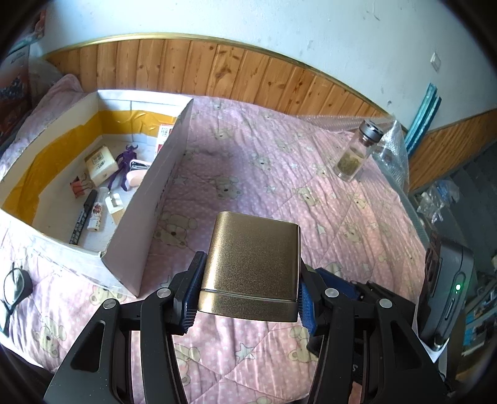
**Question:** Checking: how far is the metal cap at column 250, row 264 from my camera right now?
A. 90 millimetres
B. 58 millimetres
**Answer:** A. 90 millimetres

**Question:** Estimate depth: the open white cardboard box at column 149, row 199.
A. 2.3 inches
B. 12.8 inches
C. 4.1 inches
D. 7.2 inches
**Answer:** D. 7.2 inches

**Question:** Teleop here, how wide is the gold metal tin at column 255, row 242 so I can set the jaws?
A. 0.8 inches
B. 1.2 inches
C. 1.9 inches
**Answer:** C. 1.9 inches

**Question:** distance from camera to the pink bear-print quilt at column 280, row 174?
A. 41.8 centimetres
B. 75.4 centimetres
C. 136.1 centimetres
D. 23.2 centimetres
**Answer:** A. 41.8 centimetres

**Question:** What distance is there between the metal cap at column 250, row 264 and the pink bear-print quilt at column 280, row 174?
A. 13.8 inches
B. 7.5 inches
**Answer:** A. 13.8 inches

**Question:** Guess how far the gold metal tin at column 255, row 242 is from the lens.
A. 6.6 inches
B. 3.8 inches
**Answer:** B. 3.8 inches

